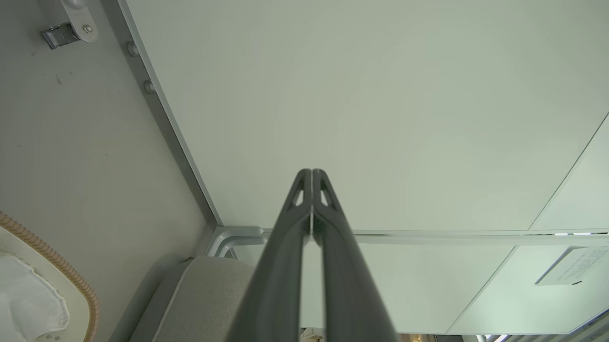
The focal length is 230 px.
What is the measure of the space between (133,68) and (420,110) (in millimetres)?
737

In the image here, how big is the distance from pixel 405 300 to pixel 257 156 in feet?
3.468

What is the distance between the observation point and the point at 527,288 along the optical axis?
1010mm

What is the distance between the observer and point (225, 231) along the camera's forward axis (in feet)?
3.003

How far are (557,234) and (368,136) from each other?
0.816m

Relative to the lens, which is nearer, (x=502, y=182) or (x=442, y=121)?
(x=442, y=121)

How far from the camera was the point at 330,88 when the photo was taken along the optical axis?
0.550 metres

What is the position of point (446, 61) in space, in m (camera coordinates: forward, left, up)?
(0.485, -0.302, 0.218)

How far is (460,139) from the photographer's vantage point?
1.934ft

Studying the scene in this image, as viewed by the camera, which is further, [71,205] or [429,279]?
[429,279]

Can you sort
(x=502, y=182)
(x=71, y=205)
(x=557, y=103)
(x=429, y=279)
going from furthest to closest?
(x=429, y=279) → (x=502, y=182) → (x=557, y=103) → (x=71, y=205)

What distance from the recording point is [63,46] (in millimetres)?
417

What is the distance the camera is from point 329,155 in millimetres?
665

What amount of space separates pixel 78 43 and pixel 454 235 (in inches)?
46.88

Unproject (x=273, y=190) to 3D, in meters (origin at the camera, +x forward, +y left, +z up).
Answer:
(0.763, 0.102, -0.090)

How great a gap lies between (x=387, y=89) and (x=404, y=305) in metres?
1.149

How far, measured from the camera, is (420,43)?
47.1 centimetres

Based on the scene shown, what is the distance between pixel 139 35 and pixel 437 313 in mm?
1688

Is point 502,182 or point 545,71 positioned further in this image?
point 502,182

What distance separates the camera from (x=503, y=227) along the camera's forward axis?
0.779 metres

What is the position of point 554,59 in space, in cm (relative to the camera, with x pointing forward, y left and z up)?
(45.8, -52.7, 22.0)

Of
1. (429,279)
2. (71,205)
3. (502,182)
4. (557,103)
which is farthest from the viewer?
(429,279)

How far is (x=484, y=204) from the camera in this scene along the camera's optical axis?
72.2cm
